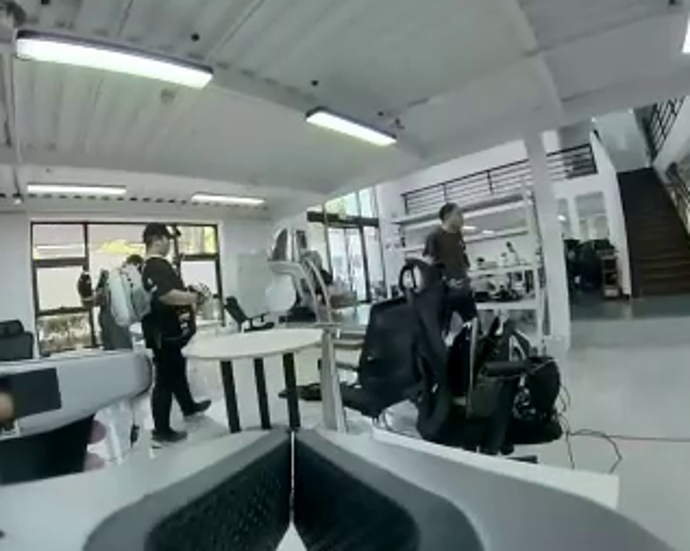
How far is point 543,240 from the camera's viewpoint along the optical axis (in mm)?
3649

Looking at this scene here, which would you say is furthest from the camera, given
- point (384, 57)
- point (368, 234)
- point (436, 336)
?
point (368, 234)

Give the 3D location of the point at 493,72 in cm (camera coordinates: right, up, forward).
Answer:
(143.4, 186.2, 273.7)

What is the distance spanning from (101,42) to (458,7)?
2293 millimetres

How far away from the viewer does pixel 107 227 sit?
4.198 meters

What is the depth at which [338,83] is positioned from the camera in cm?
274.8

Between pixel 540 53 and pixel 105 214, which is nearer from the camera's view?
pixel 540 53

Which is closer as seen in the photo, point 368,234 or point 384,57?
point 384,57

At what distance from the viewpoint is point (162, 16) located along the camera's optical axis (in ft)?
5.042

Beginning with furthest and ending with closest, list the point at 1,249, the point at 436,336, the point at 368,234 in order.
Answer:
the point at 368,234 > the point at 1,249 > the point at 436,336

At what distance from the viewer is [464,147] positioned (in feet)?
13.420

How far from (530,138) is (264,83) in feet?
10.196

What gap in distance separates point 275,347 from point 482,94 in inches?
125.34

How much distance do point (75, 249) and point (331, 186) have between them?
4.071 meters

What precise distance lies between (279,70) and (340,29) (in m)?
0.640

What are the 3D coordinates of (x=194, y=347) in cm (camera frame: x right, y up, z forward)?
(-94.0, -46.4, 193.0)

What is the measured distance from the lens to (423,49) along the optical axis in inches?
93.59

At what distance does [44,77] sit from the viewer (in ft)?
5.285

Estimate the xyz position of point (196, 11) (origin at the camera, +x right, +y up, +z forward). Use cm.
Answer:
(-87.1, 165.8, 159.0)

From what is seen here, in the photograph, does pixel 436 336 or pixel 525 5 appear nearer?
pixel 436 336

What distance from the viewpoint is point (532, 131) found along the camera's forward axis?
3.542 meters

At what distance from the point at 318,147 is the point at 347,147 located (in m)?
0.365

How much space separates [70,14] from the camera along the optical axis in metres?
1.228
